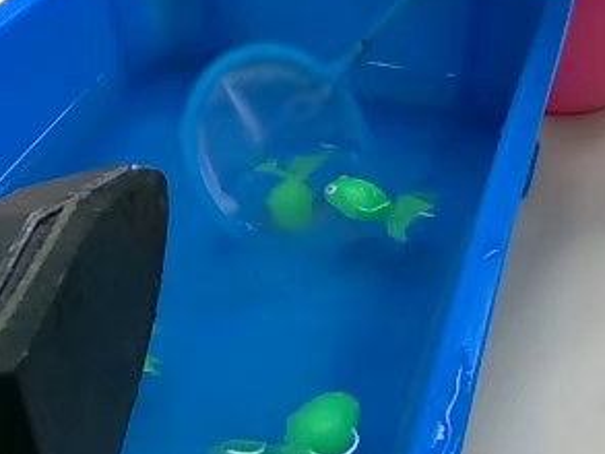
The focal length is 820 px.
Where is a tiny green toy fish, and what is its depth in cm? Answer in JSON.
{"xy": [356, 197], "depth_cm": 29.7}
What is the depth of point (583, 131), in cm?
36.4
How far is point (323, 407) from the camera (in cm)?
23.2
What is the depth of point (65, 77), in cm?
31.5
